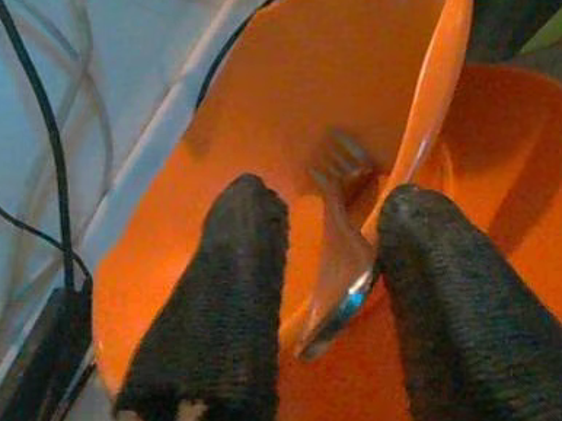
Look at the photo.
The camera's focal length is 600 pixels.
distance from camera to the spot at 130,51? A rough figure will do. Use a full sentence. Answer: Along the camera's viewing axis, the spot at 130,51 is 49 cm out.
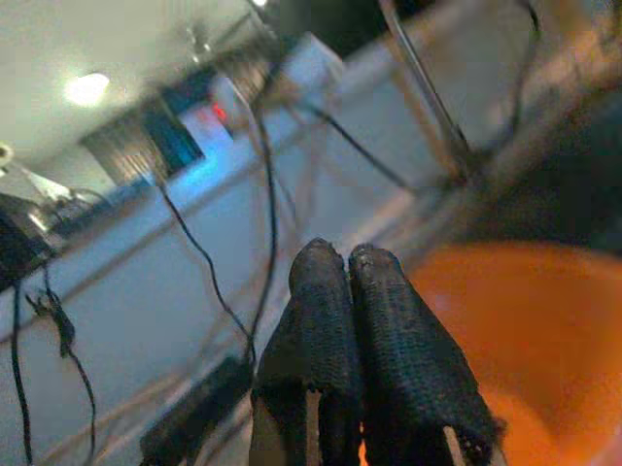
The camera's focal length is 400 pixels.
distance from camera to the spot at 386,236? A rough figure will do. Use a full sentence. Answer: Along the camera's viewing axis, the spot at 386,236 is 55 cm out.
